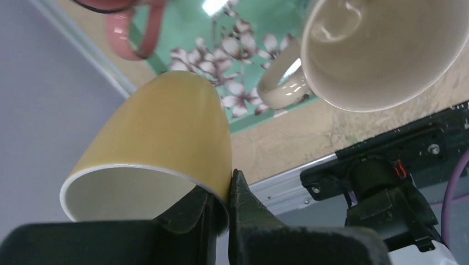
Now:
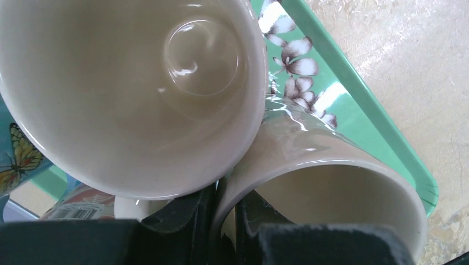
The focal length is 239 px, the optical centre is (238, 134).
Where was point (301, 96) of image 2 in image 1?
out of view
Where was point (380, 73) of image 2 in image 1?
out of view
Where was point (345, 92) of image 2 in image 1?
out of view
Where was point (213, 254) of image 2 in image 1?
on the gripper
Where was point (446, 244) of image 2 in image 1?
[422, 100]
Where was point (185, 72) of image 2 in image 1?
out of view
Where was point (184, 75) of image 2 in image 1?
out of view
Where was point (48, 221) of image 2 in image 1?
on the gripper
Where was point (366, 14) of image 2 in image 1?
out of view
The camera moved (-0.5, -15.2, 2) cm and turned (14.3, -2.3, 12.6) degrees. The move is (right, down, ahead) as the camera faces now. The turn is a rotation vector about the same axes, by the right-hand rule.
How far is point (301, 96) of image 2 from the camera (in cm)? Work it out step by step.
Same point in image 1: out of view, so can't triangulate
Estimated depth ≈ 21.7 cm
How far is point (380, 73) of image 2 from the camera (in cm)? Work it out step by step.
Same point in image 1: out of view, so can't triangulate
Estimated depth ≈ 21.0 cm
